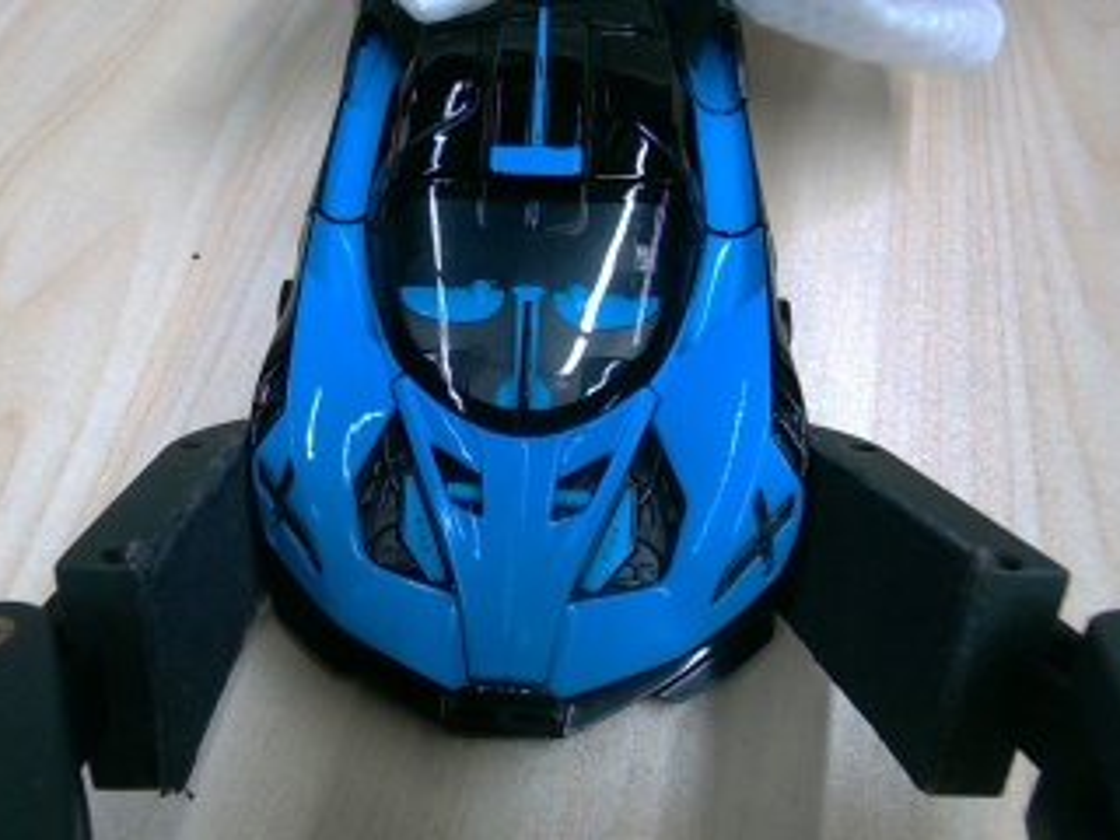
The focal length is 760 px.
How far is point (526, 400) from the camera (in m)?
0.082
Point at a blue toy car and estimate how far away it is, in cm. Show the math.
Pixel: (533, 432)
Endpoints: (264, 367), (789, 367)
Apparent size = 789 - 264 = 525 px
Actual size: about 5.9 cm
Depth = focal length * actual size / apparent size = 760 * 5.9 / 525 = 8.5 cm
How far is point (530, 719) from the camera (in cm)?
7.7
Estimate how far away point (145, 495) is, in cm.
7.3
